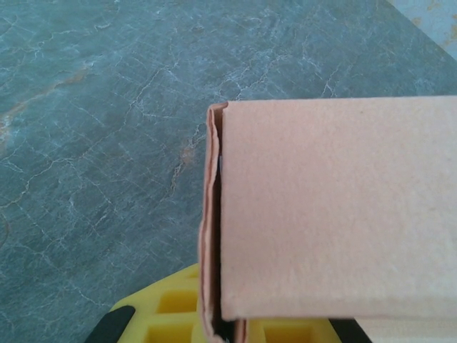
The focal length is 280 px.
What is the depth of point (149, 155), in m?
0.193
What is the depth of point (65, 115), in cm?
18.7
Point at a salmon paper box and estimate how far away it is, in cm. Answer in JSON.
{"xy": [329, 221], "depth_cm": 4.8}
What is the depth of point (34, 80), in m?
0.192
